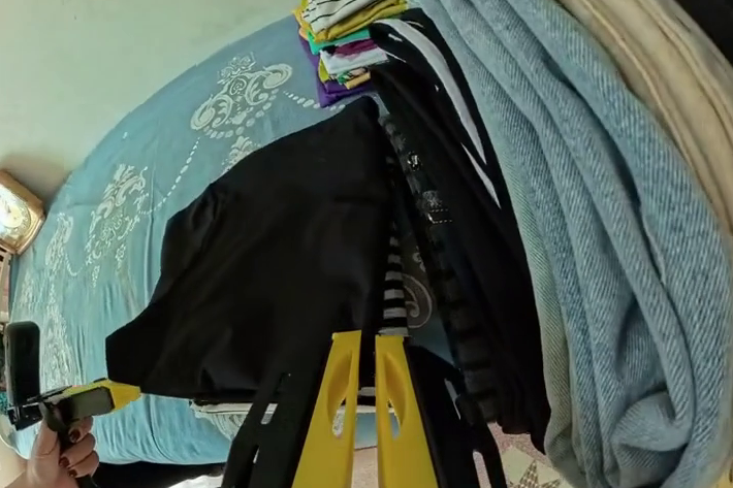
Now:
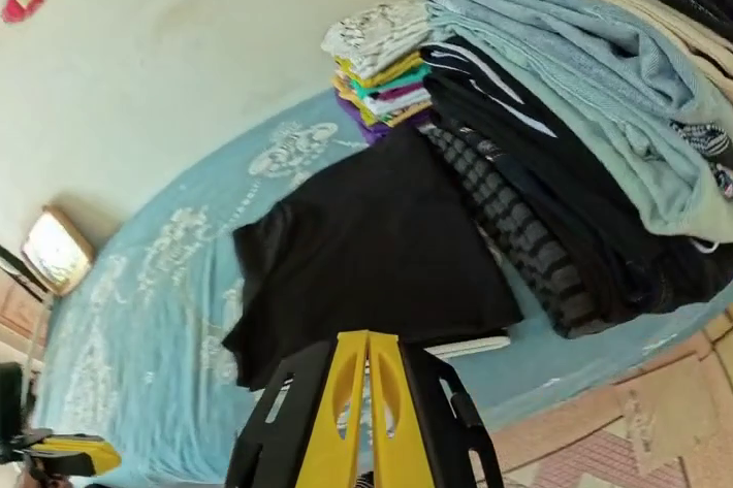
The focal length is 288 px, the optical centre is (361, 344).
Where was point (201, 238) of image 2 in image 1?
[140, 211]
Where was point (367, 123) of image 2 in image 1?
[322, 78]
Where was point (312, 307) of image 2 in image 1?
[233, 345]
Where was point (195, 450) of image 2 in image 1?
[151, 451]
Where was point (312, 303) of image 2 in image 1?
[233, 340]
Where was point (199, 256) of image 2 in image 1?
[139, 234]
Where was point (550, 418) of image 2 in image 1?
hidden
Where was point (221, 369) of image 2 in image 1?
hidden
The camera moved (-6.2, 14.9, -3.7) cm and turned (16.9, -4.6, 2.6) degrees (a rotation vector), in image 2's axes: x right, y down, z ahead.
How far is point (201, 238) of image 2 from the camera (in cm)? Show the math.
In image 1: (140, 211)
Lens distortion: too large to triangulate
Estimated depth ≈ 63.8 cm
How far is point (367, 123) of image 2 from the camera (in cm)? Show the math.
In image 1: (322, 78)
Lens distortion: too large to triangulate
Estimated depth ≈ 51.8 cm
